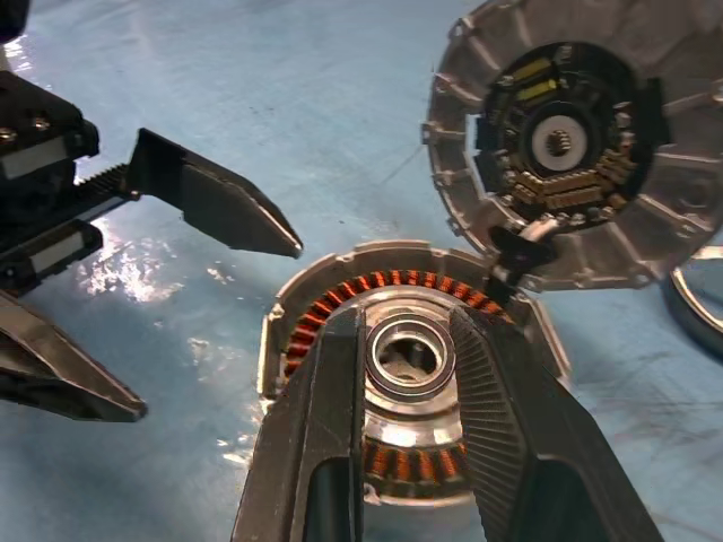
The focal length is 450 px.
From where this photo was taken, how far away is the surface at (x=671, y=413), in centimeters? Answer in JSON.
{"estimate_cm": 15.3}
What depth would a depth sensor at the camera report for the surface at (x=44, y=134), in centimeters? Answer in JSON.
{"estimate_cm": 13.5}
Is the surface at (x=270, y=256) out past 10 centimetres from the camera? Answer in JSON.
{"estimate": true}
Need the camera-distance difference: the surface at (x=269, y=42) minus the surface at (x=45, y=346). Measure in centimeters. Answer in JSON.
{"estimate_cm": 27.8}
